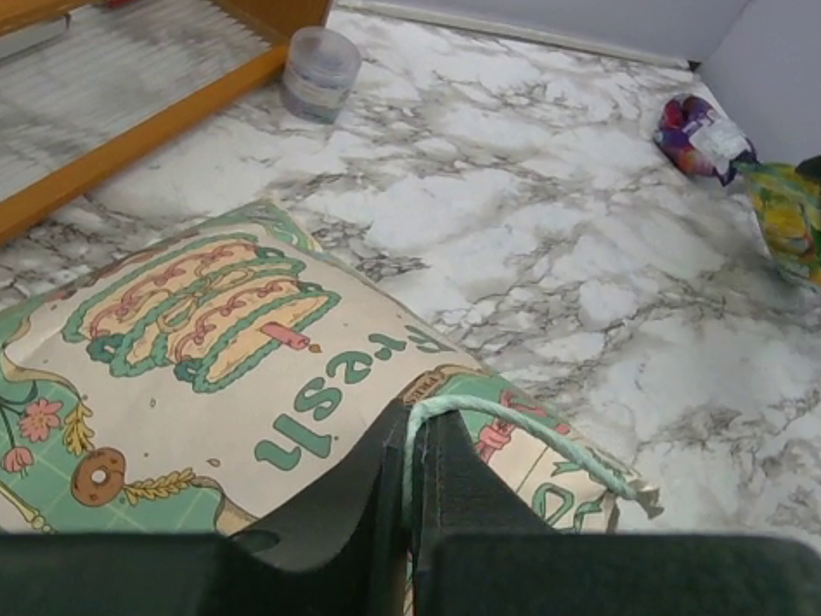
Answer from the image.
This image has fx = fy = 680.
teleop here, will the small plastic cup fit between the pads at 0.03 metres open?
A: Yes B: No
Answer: B
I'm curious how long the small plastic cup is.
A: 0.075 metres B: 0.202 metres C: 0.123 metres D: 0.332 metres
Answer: A
